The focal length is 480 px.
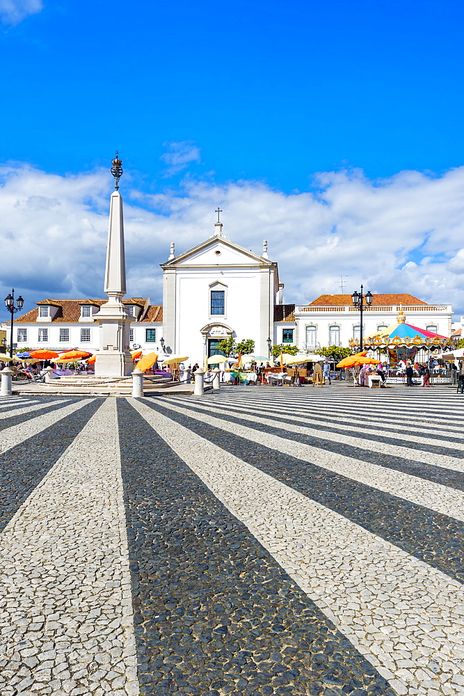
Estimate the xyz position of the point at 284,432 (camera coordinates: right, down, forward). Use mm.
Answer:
(935, 1515, 8547)

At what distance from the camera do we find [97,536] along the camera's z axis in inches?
136

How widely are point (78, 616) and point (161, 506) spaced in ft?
5.75

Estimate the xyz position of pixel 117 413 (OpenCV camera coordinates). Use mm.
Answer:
(-2866, 1634, 11984)

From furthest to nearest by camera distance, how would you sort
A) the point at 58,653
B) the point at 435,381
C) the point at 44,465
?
the point at 435,381 > the point at 44,465 > the point at 58,653

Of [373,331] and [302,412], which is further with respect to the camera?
[373,331]

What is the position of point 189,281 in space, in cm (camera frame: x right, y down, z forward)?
(-468, -733, 5262)

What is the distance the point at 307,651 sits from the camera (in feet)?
7.00

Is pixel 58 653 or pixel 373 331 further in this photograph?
pixel 373 331

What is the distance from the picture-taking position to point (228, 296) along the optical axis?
5200cm

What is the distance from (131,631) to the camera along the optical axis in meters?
2.27

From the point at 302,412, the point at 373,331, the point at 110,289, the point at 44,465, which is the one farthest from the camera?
the point at 373,331

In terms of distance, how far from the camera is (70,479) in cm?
501

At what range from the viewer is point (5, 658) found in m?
2.09

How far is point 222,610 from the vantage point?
2.47 m

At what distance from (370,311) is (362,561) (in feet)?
165

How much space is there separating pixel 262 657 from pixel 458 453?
541 centimetres

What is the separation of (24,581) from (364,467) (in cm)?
404

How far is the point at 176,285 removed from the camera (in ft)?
172

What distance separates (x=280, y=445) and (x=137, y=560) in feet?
14.2

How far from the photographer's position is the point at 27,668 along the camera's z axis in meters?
2.03

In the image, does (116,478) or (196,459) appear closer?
(116,478)

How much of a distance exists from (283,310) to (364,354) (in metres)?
28.0
